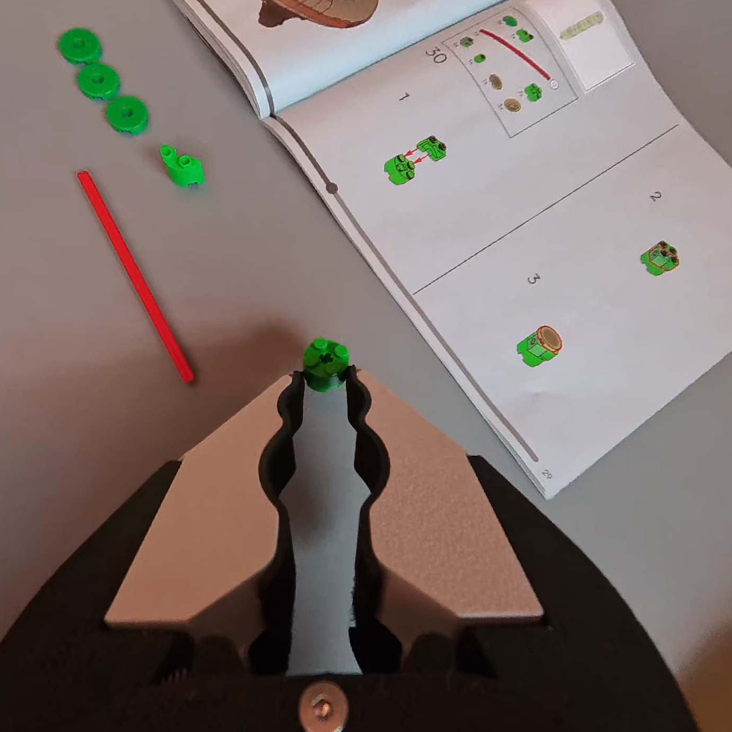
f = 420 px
Guess how far the spot at (592, 618) is from the lens. I need it in centimeters. Tell me briefly.
The scene depth at the spot at (592, 618) is 6.3 cm.

Depth estimate for the spot at (59, 148), please. I need it in centimeters. Use a full sentence.
The range from the camera to the spot at (59, 148) is 17.2 cm.

Depth estimate for the spot at (506, 552), please. I need it in centimeters. Use a full sentence.
Looking through the camera, the spot at (506, 552) is about 7.3 cm away.

Please report the distance between the lens and the spot at (613, 86). I need it in centimeters. Use a full sentence.
Along the camera's viewing axis, the spot at (613, 86) is 23.0 cm out.

Would you say the spot at (313, 650) or the spot at (606, 147) is farther from the camera? Use a full sentence.
Between the spot at (313, 650) and the spot at (606, 147), the greater distance from the camera belongs to the spot at (606, 147).

How far away does the spot at (55, 609) sit from the point where this was shot (centimeters)? Tell me briefly.
The depth of the spot at (55, 609) is 5.7 cm.

What distance separates the spot at (313, 650) from the spot at (606, 147) (centimeters)? Use a full sentence.
The 3D distance between the spot at (313, 650) and the spot at (606, 147) comes to 24.8 cm.

